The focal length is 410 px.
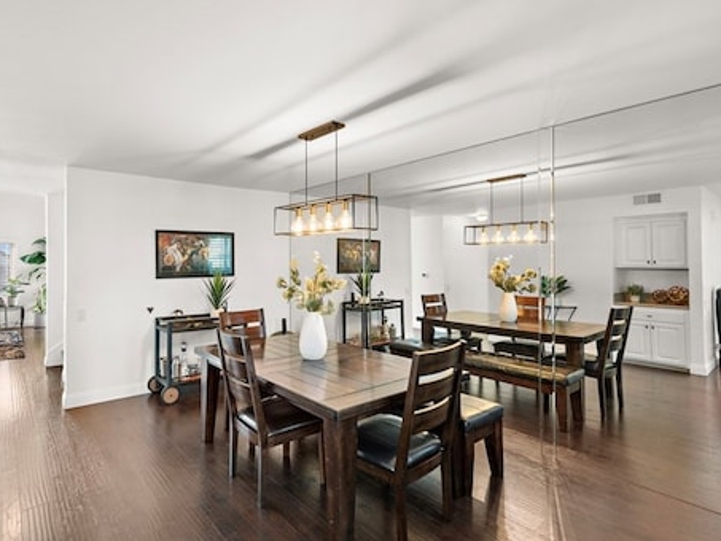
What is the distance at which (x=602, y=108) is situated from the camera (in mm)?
2834

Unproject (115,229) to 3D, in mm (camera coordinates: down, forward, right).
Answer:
(-456, 4302, -2770)

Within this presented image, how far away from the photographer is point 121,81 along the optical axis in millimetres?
2173

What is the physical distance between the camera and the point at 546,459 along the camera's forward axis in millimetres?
3170

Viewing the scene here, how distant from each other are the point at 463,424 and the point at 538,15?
2166mm

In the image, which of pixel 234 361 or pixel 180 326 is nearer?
pixel 234 361

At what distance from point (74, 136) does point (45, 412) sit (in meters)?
2.72

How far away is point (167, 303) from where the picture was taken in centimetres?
474

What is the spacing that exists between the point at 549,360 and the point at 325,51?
268cm

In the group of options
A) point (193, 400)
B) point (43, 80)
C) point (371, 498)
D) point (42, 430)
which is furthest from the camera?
point (193, 400)

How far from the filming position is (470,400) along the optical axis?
2948 mm

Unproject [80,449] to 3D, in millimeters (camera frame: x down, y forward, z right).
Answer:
(1431, 3055, -2246)

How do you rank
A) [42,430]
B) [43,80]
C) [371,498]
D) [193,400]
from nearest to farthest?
[43,80]
[371,498]
[42,430]
[193,400]

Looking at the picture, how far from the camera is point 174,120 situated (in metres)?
2.78

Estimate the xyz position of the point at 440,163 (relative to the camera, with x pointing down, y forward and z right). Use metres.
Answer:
(-1.00, 3.92, 0.71)

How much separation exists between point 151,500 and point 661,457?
10.3 ft

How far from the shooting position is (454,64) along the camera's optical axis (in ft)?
7.08

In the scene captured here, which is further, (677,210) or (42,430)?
(42,430)

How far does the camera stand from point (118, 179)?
14.1 feet

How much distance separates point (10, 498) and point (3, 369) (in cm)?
396

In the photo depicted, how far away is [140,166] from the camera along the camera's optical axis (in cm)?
404

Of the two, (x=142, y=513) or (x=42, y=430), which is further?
(x=42, y=430)

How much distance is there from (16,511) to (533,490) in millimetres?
3162
